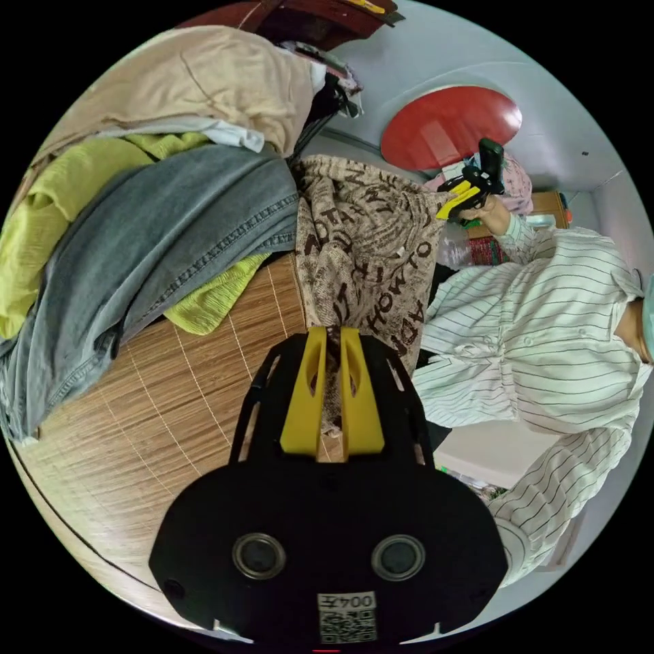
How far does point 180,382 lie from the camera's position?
0.217 metres

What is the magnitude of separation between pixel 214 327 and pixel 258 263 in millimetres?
109

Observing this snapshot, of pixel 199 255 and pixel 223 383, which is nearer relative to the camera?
pixel 199 255

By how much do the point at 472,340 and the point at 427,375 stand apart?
0.147m

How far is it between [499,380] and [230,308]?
58.4 cm

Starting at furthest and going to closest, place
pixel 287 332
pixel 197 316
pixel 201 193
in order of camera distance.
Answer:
pixel 287 332
pixel 197 316
pixel 201 193

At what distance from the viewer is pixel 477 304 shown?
0.417 meters

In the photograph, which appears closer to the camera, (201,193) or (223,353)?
(201,193)

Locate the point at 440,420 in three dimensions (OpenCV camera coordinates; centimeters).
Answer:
(33.4, 26.7, 49.8)

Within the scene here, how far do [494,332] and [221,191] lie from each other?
0.592m

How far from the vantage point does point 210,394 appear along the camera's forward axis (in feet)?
0.801

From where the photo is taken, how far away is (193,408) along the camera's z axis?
22.9 cm

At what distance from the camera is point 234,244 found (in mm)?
213

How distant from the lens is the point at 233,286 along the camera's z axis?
246 millimetres

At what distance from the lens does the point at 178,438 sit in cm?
21.2

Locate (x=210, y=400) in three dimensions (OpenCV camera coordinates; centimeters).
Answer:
(-18.1, 10.0, 24.4)

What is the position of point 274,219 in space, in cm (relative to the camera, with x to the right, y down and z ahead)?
(-8.0, -15.9, 23.4)

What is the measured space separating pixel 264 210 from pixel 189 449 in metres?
0.377

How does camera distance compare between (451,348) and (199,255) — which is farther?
(451,348)

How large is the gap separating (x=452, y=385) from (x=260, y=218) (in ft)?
1.776

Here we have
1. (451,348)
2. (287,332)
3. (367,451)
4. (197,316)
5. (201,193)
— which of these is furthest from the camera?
(451,348)

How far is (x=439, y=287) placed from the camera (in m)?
0.497

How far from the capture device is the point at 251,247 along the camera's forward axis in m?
0.233
